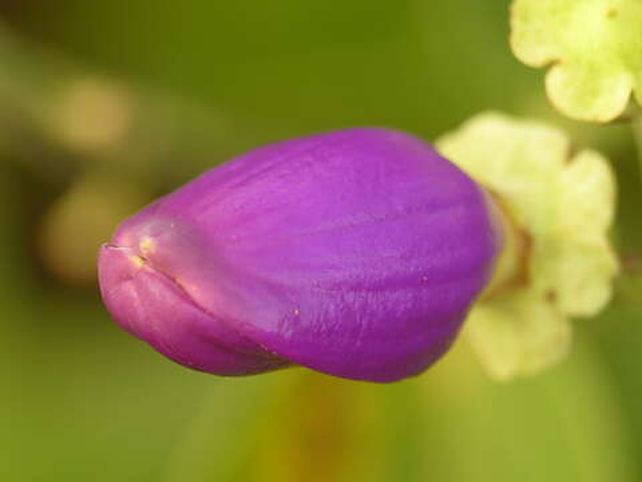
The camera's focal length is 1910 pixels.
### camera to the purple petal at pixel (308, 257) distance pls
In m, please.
Roughly 0.067 meters

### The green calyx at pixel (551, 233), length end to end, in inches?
Roughly 0.4 inches

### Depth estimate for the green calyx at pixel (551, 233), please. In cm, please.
Roughly 8.1 centimeters

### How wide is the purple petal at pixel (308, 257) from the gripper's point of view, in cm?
Roughly 0.8 centimeters

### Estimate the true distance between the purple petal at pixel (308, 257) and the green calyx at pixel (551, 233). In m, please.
Roughly 0.017 meters

